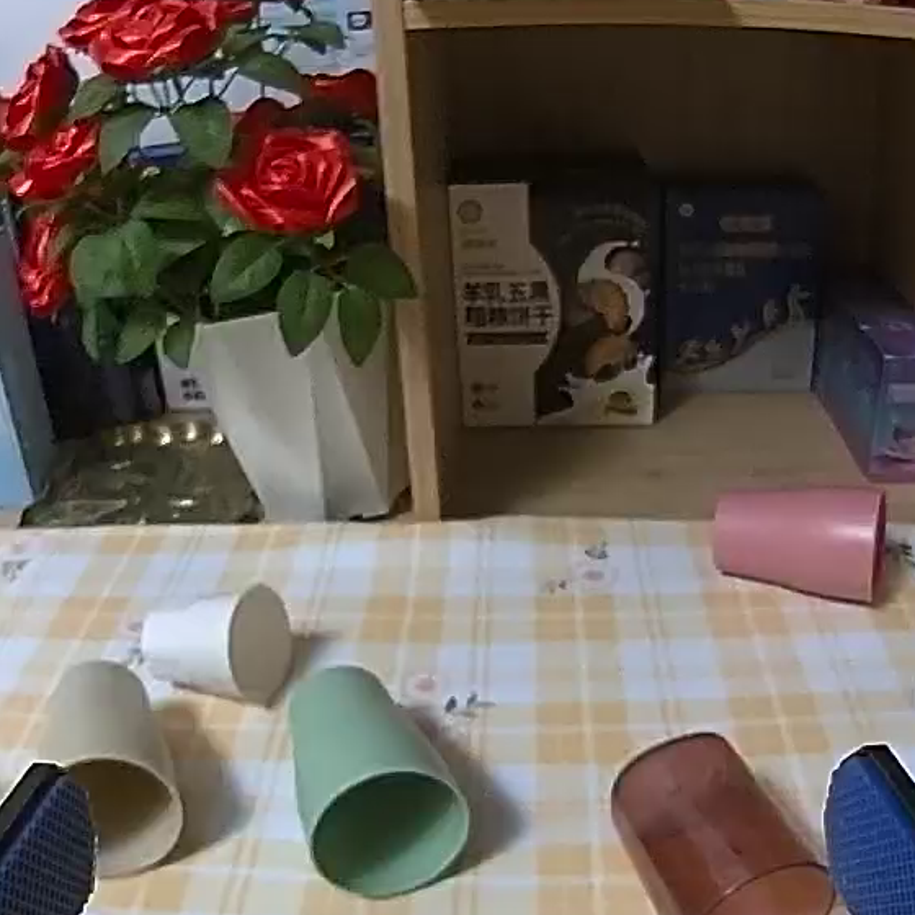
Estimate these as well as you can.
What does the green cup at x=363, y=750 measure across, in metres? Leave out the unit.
0.063
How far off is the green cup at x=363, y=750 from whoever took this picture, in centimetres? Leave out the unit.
42.5
